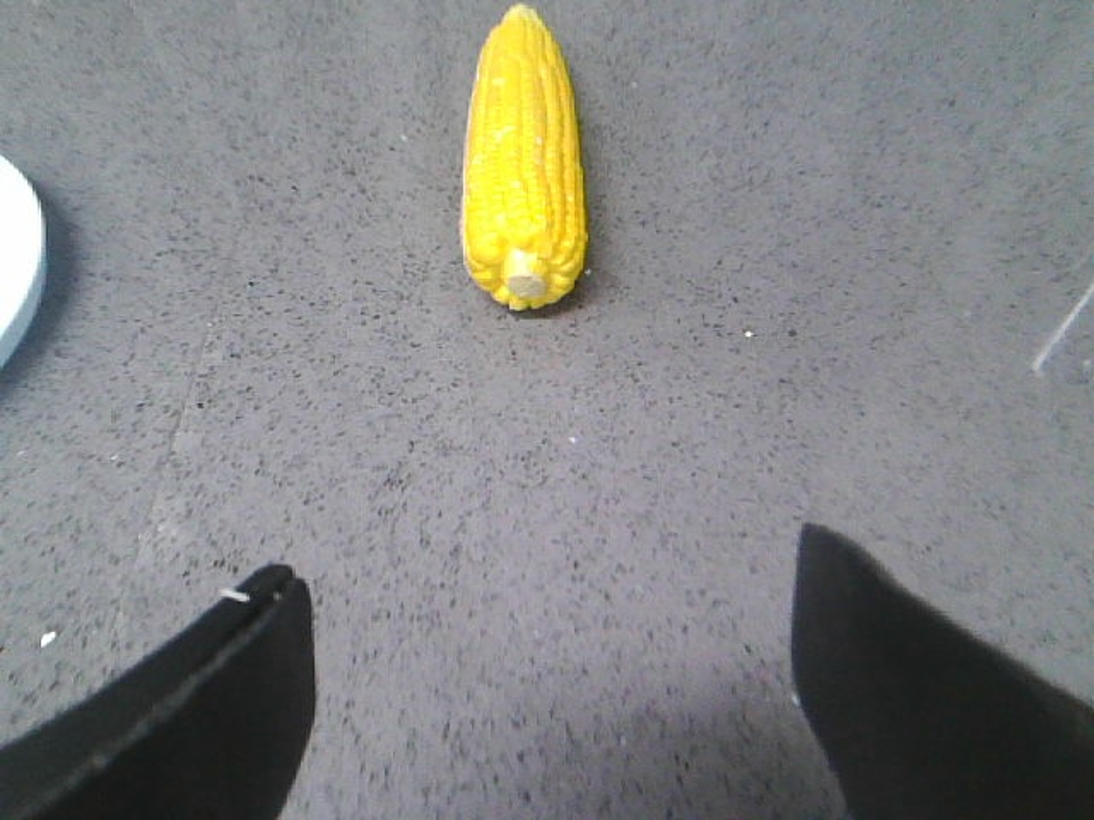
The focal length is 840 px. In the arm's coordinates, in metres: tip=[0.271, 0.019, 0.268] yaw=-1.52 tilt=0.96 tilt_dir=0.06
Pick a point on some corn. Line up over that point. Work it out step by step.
Corn: pixel (525, 238)
Where the gripper would land: (574, 811)
Offset right in the image ~ -0.012 m
Offset up in the image ~ 0.184 m
Image right, in the arm's axes = (cos(yaw), sin(yaw)) = (cos(-1.52), sin(-1.52)) = (0.051, -0.999)
Image up, in the arm's axes = (-sin(yaw), cos(yaw)) = (0.999, 0.051)
Move = offset right * image right + offset up * image up = -0.012 * (0.051, -0.999) + 0.184 * (0.999, 0.051) = (0.183, 0.021) m
Target = tip + move = (0.271, 0.019) + (0.183, 0.021) = (0.454, 0.040) m
Distance to move = sqrt(0.183**2 + 0.021**2) = 0.184 m
Lined up before moving (within 0.02 m)? 0.184 >= 0.02, so no
